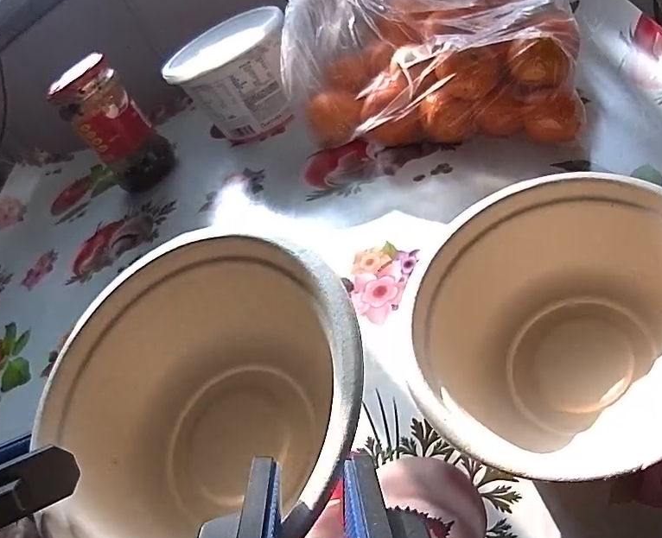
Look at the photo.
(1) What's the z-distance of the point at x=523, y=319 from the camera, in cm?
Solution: 22.5 centimeters, roughly.
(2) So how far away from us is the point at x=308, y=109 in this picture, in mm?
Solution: 373 millimeters, roughly.
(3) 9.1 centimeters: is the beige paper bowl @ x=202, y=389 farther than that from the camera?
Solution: yes
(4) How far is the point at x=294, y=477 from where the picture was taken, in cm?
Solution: Somewhere near 16.4 centimeters.
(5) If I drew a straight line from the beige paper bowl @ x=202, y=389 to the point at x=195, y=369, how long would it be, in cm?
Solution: Somewhere around 0.8 centimeters.
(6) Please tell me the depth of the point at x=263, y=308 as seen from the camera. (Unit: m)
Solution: It's about 0.188 meters away.
